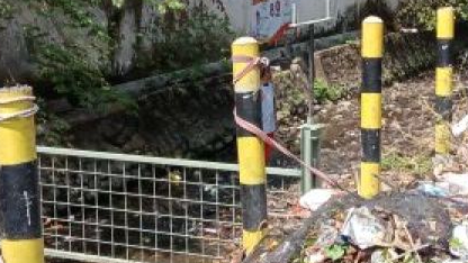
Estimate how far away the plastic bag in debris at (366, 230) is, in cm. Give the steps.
Edge pixels: (340, 230), (386, 230)
True size ≈ 17.4 cm
Size in pixels = 386 − 340 = 46 px
Focal length ≈ 910 px
Distance = focal length × true size / size in pixels = 910 × 17.4 / 46 = 344.2 cm
